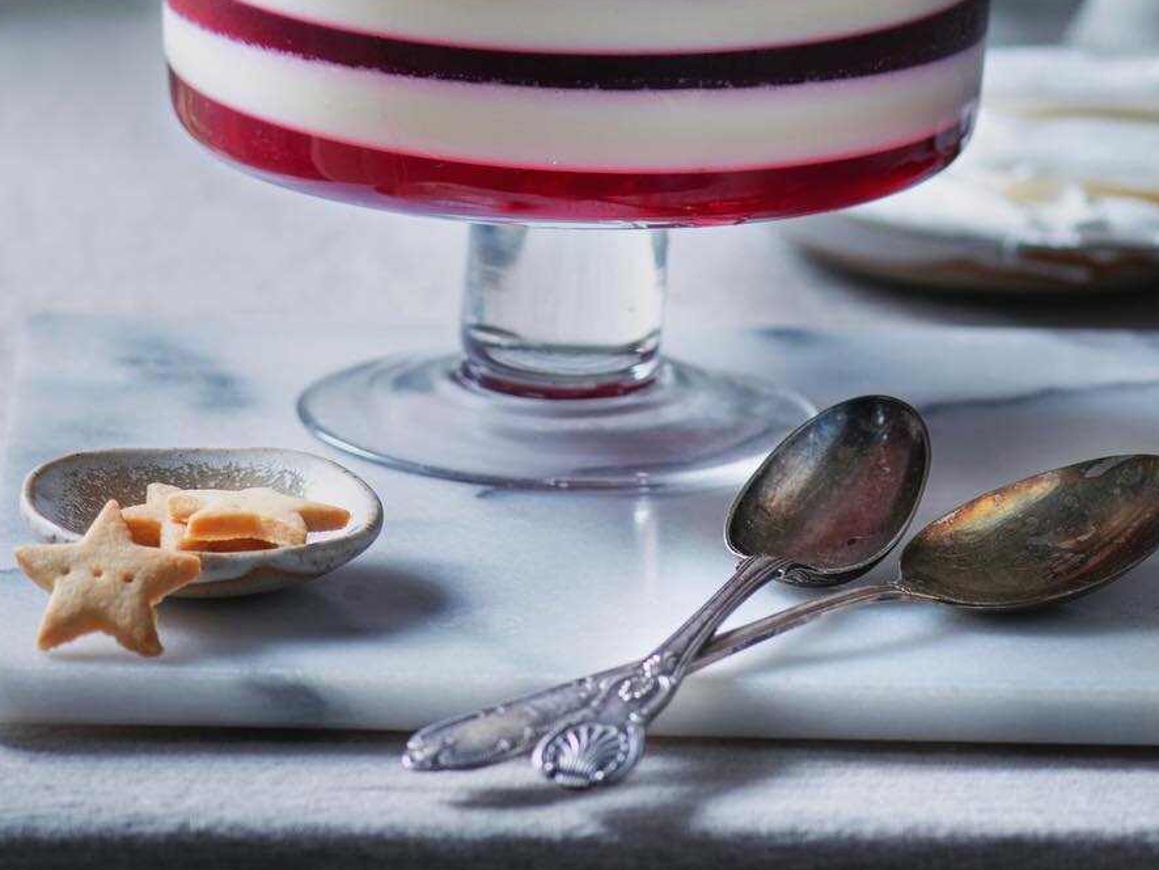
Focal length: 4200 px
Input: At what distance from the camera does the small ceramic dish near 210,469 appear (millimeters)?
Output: Approximately 968 millimeters.
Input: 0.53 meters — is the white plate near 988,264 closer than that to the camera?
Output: No.
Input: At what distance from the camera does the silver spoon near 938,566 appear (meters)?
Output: Approximately 0.94 meters.
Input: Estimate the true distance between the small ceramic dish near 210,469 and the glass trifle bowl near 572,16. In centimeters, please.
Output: Approximately 14 centimeters.
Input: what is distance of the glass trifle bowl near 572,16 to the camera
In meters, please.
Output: Approximately 0.93 meters.
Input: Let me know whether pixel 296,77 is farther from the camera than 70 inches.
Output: No.
